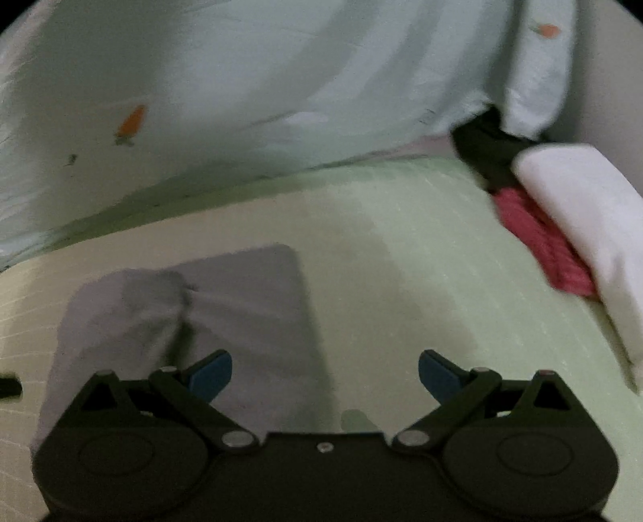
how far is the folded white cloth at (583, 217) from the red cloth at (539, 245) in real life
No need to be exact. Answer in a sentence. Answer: A string stretched from the red cloth at (539, 245) to the folded white cloth at (583, 217) would measure 7 centimetres.
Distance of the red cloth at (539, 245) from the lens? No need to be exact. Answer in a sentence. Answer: Along the camera's viewing axis, the red cloth at (539, 245) is 30 centimetres out.
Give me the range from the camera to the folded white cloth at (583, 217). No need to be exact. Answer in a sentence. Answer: From the look of it, the folded white cloth at (583, 217) is 25 centimetres from the camera.
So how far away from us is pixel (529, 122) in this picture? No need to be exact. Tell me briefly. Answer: The range from the camera to pixel (529, 122) is 36 centimetres.
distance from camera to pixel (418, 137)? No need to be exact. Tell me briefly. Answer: The z-distance from the camera to pixel (418, 137) is 47 centimetres.
